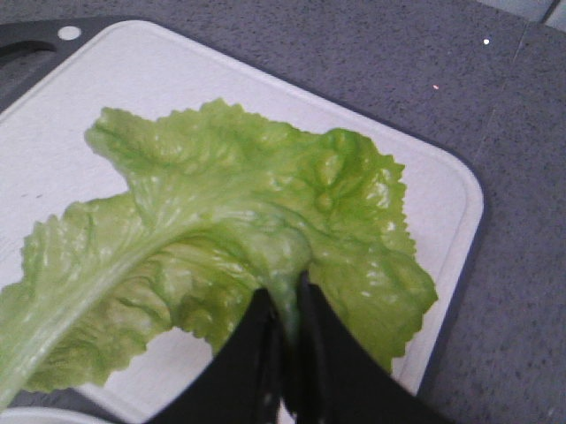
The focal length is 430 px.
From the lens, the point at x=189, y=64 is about 13 in away.
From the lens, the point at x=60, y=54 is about 13 in away.
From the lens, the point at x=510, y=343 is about 9 in away.
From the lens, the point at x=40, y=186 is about 10 in away.
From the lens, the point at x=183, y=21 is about 14 in away.
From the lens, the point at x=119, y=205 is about 5 in away.
